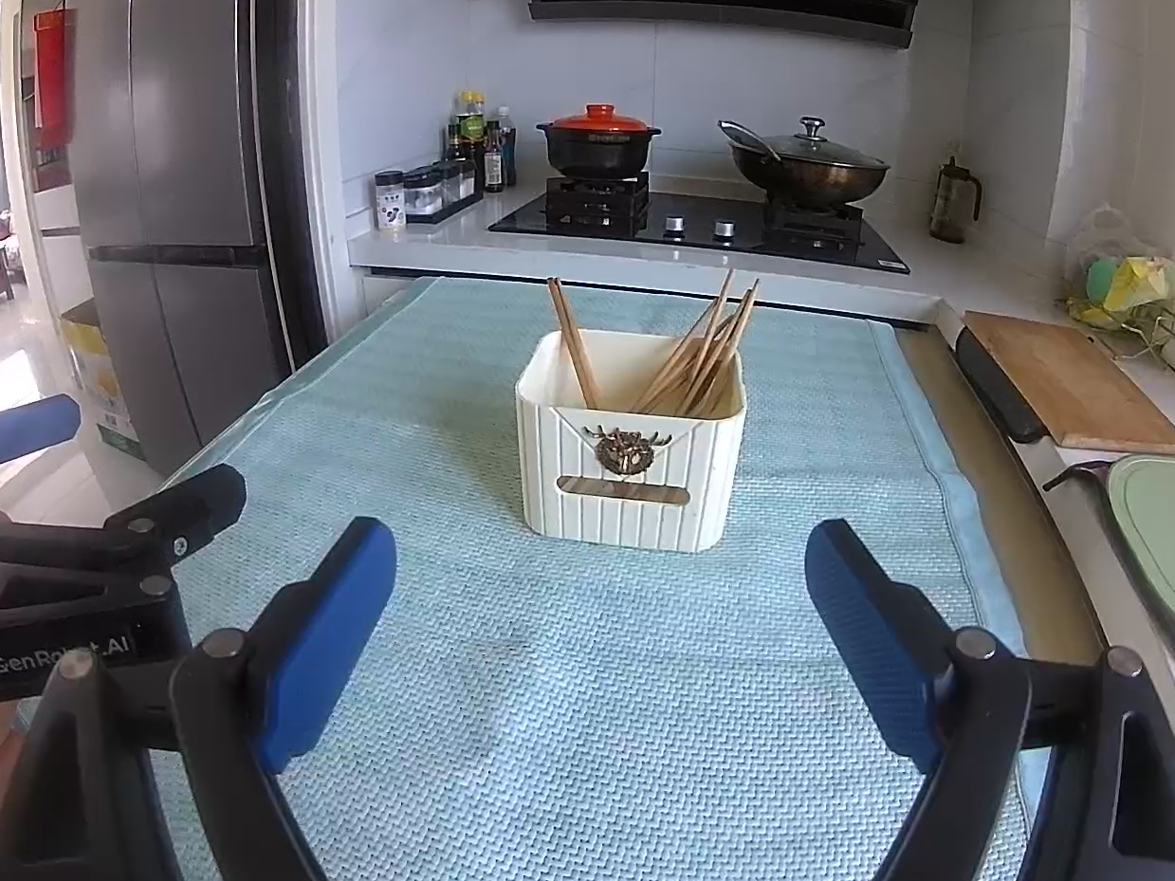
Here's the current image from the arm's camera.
From the camera's viewpoint, the closer of the wooden cutting board and the fridge is the wooden cutting board.
The distance of the wooden cutting board near [1089, 406] from the fridge near [188, 286] is about 64 inches.
In reality, the red-lidded pot is 8 inches wide.
